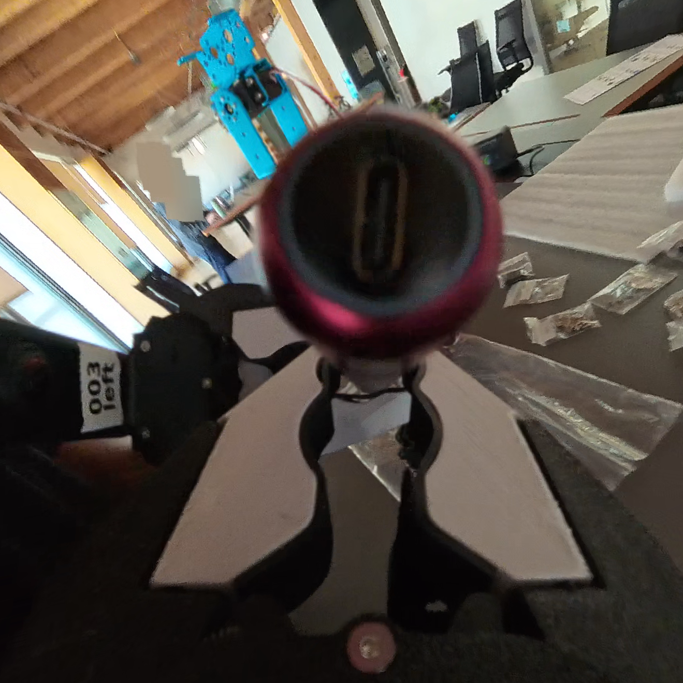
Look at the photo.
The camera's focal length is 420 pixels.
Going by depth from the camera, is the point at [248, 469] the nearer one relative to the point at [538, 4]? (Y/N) Y
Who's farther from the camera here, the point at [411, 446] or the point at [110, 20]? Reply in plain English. Looking at the point at [411, 446] and the point at [110, 20], the one further back is the point at [110, 20].
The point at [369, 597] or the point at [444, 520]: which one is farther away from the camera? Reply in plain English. Of the point at [369, 597] and the point at [444, 520], the more remote from the camera is the point at [369, 597].
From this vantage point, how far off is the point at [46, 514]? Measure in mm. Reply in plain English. The distance from the camera to the point at [46, 514] is 285 millimeters.
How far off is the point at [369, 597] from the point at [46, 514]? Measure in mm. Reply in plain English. The Euclidean distance from the point at [46, 514] to the point at [369, 597] measures 223 millimeters.
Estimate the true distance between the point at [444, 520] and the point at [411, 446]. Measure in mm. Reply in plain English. A string stretched from the point at [444, 520] to the point at [411, 446] would measure 251 millimeters.
